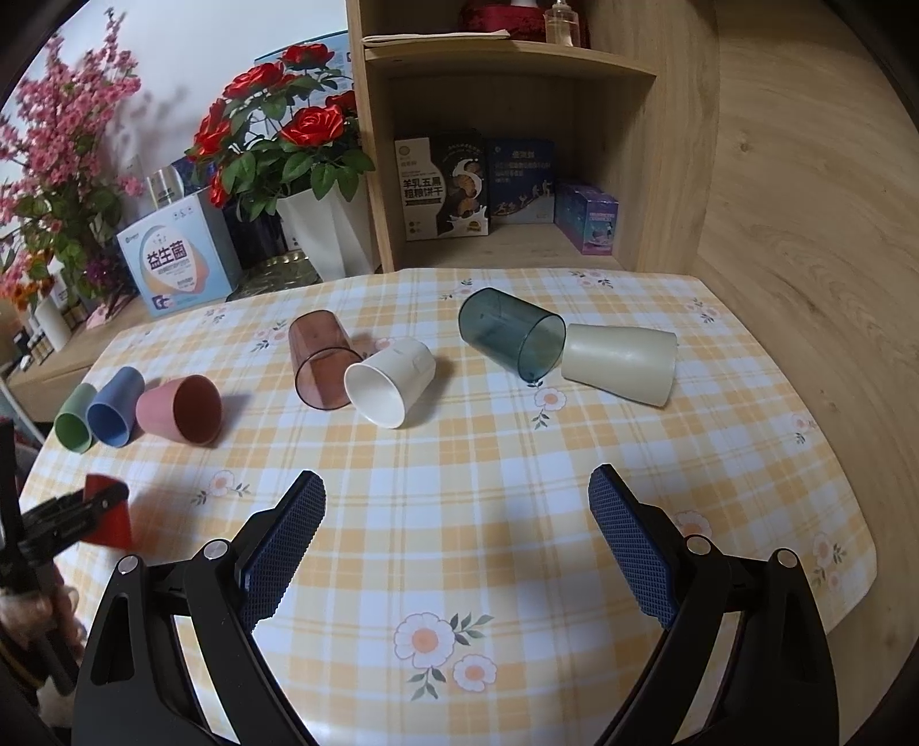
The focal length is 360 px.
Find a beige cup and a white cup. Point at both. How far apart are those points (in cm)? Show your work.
Beige cup: at (626, 361), depth ≈ 28.5 cm
White cup: at (403, 381), depth ≈ 28.6 cm
Offset in the image plane ≈ 19.3 cm
Depth offset = 28.6 − 28.5 = 0.1 cm
Distance = √(offset in the image plane² + depth offset²) = √(19.3² + 0.1²) = 19.3 cm
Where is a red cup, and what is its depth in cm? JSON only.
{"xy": [323, 353], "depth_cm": 29.3}
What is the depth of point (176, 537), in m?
0.225
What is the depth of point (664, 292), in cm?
47.0
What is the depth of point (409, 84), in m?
0.563
